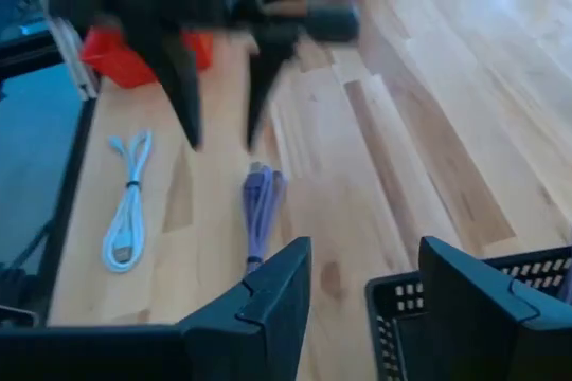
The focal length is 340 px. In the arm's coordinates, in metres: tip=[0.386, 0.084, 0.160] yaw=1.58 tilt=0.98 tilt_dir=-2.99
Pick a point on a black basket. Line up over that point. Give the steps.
Black basket: at (411, 337)
Going straight down, the gripper lands at: (400, 347)
Gap right in the image ≈ 0.009 m
Gap up in the image ≈ 0.007 m
Image right, in the arm's axes = (cos(yaw), sin(yaw)) = (cos(1.58), sin(1.58)) = (-0.009, 1.000)
Image up, in the arm's axes = (-sin(yaw), cos(yaw)) = (-1.000, -0.009)
Move = gap right * image right + gap up * image up = 0.009 * (-0.009, 1.000) + 0.007 * (-1.000, -0.009) = (-0.007, 0.009) m
Goal = tip + move = (0.386, 0.084) + (-0.007, 0.009) = (0.379, 0.093) m
Length of the move = sqrt((-0.007)^2 + 0.009^2) = 0.011 m
Lined up already (within 0.02 m)? 0.011 < 0.02, so yes
